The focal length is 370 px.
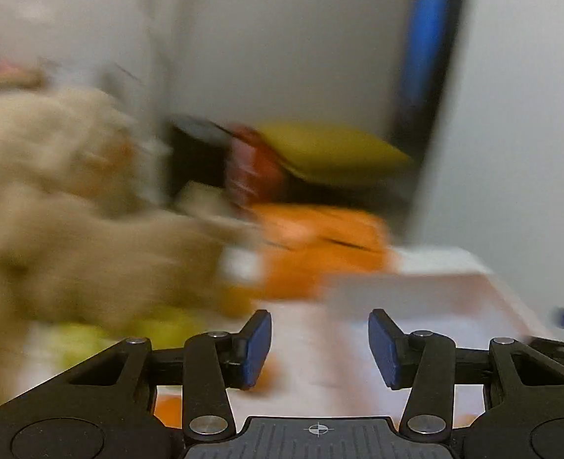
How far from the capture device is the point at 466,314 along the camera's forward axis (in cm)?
39.9

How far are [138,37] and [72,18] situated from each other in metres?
0.371

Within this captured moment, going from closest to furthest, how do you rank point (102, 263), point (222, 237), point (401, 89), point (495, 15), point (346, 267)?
point (102, 263) → point (222, 237) → point (346, 267) → point (495, 15) → point (401, 89)

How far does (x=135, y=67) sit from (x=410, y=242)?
143.0 cm

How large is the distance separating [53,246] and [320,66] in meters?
1.700

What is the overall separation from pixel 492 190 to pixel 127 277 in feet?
2.583

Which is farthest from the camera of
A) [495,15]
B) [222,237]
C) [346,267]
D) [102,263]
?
[495,15]

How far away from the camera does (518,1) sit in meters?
0.589

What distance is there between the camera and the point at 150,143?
163.7cm

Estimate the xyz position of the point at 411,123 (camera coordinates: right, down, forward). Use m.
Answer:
(0.760, -0.637, 2.051)

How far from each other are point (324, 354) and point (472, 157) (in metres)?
0.717

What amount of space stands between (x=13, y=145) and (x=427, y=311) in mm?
524

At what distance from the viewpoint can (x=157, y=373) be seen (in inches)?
3.58

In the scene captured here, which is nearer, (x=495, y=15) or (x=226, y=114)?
(x=495, y=15)

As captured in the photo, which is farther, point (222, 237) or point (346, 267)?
point (346, 267)

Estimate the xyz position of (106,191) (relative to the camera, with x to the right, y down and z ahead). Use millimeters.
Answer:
(-305, -65, 588)

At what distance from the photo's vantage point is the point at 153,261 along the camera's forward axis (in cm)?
29.0

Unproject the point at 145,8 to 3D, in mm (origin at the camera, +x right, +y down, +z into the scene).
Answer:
(-654, -1007, 1410)

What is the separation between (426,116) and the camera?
207.5 centimetres

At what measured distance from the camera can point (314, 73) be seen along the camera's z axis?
5.693 feet

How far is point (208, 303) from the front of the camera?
35.2 cm

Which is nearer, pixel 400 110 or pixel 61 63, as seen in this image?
pixel 61 63

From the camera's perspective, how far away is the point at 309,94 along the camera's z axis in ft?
5.868
